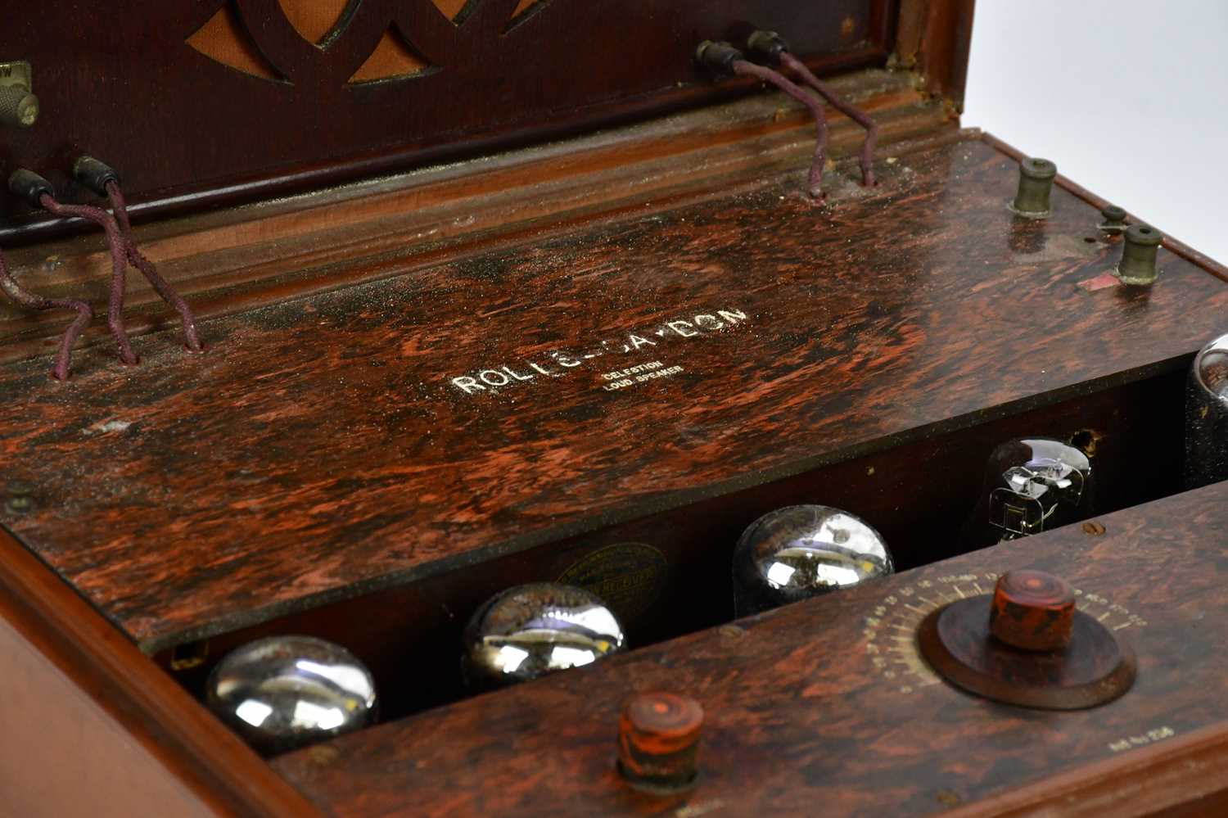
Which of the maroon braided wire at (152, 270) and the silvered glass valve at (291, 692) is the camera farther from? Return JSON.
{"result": "maroon braided wire"}
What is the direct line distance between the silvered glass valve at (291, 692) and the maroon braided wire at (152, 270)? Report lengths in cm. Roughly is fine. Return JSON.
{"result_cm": 22}
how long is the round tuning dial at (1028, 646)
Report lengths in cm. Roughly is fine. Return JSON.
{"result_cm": 6}
